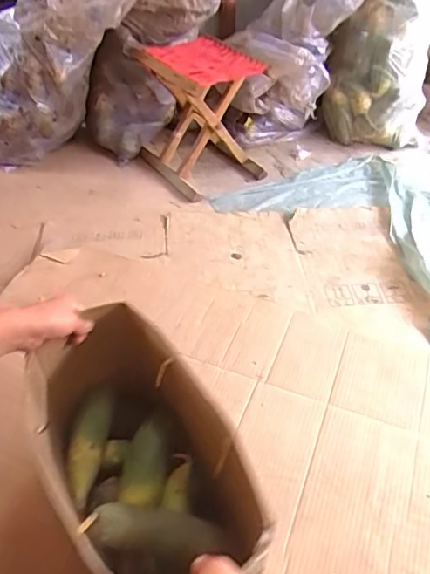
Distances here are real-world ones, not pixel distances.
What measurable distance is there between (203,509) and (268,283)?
0.571 meters

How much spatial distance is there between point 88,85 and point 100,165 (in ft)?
0.798

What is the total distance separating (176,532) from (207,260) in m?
0.686

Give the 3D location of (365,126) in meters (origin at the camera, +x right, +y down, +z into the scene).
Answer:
(0.474, -0.503, 1.577)

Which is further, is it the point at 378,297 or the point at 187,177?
the point at 187,177

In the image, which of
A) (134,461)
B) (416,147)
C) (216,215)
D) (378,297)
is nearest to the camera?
(134,461)

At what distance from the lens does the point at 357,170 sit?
1.519 meters

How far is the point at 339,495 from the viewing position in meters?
0.777

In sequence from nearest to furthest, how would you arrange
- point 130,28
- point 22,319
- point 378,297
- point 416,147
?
point 22,319 → point 378,297 → point 130,28 → point 416,147

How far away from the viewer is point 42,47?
1.313 m

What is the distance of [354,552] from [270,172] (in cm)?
111.9

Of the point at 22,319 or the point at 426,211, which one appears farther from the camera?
the point at 426,211

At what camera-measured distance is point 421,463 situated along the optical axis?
31.58 inches

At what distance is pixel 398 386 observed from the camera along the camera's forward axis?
0.920m

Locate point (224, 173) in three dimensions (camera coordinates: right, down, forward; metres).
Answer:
(0.029, -0.348, 1.524)

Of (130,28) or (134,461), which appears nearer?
(134,461)

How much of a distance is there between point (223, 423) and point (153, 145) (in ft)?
4.193

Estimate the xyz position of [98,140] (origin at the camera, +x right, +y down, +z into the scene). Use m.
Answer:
(-0.376, -0.476, 1.608)

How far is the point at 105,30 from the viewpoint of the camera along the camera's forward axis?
4.552ft

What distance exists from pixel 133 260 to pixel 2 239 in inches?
14.34

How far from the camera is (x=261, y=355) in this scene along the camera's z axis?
38.07 inches

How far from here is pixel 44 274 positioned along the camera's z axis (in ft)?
3.732

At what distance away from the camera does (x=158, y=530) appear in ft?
1.865
